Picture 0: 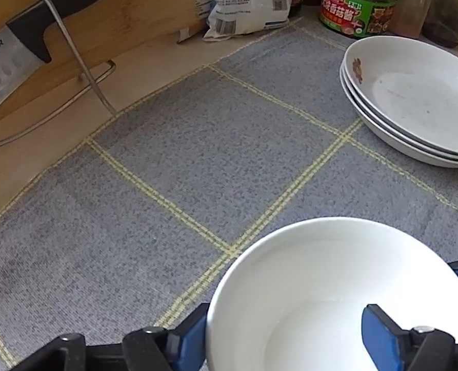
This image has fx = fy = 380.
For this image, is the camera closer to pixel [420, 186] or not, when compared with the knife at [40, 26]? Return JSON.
{"answer": false}
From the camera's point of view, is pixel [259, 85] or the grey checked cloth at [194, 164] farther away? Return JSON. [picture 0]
{"answer": "pixel [259, 85]"}
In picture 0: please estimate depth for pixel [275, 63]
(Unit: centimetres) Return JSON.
{"answer_cm": 38.9}
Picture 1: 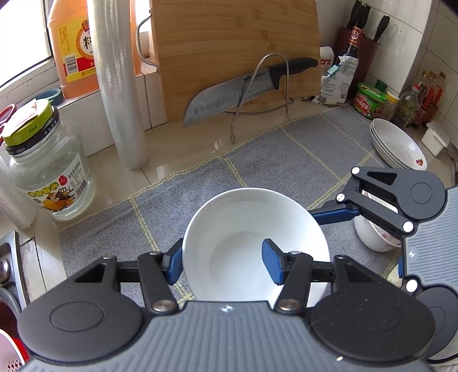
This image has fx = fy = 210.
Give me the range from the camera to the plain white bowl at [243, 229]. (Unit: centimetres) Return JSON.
{"answer_cm": 16.9}
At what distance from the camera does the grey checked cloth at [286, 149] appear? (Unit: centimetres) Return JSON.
{"answer_cm": 35.7}
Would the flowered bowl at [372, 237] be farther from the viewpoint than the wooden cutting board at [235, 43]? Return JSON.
{"answer": false}
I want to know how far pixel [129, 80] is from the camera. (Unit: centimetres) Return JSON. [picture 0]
{"answer_cm": 36.5}
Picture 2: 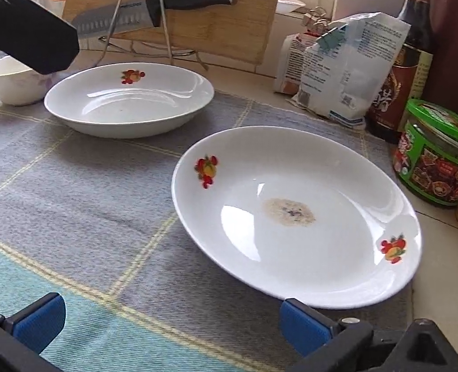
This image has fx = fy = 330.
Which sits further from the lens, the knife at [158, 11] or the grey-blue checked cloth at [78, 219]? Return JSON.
{"answer": "knife"}
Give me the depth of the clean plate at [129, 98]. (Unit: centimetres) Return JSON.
{"answer_cm": 37.3}
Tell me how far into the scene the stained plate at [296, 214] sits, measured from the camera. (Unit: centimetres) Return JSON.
{"answer_cm": 25.0}
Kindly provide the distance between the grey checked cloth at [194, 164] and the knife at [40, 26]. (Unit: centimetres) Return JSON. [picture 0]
{"answer_cm": 16.3}
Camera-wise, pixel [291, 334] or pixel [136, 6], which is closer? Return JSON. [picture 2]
{"answer": "pixel [291, 334]"}
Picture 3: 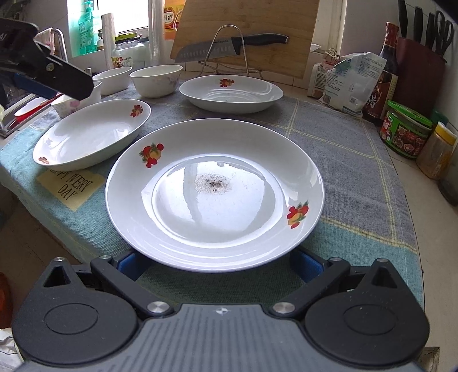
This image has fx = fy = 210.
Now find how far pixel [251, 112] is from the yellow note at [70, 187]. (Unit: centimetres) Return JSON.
{"answer_cm": 27.0}
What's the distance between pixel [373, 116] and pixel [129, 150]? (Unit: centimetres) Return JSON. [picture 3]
{"answer_cm": 46.1}
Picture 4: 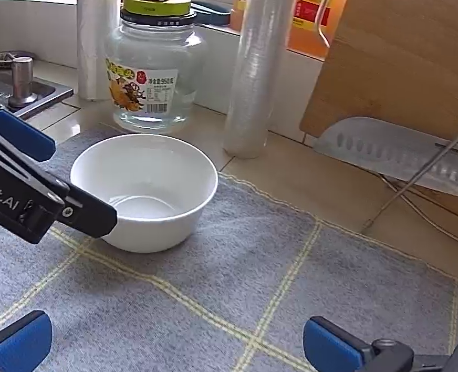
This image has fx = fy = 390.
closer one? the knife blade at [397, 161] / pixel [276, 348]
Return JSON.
{"answer": "pixel [276, 348]"}
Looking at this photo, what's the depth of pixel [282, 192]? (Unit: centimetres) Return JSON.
{"answer_cm": 38.3}
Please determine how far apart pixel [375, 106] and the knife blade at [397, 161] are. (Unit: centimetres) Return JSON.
{"answer_cm": 5.3}
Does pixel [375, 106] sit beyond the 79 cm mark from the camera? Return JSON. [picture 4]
{"answer": false}
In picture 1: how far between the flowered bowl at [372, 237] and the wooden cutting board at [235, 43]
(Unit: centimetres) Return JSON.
{"answer_cm": 34.2}
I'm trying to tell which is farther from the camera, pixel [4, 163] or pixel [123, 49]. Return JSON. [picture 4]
{"answer": "pixel [123, 49]"}
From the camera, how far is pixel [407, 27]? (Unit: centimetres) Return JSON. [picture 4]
{"answer_cm": 31.9}
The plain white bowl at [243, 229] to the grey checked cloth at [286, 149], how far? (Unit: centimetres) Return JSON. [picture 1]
{"answer_cm": 23.4}
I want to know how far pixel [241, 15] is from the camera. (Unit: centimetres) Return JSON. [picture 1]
{"answer_cm": 25.0}
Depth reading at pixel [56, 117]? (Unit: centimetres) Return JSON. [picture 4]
{"answer_cm": 43.3}
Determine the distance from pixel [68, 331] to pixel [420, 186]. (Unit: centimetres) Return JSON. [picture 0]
{"answer_cm": 28.2}
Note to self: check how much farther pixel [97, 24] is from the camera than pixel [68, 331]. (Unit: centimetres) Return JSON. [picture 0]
{"answer_cm": 7.4}
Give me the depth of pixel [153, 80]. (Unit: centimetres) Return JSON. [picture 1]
{"answer_cm": 29.6}
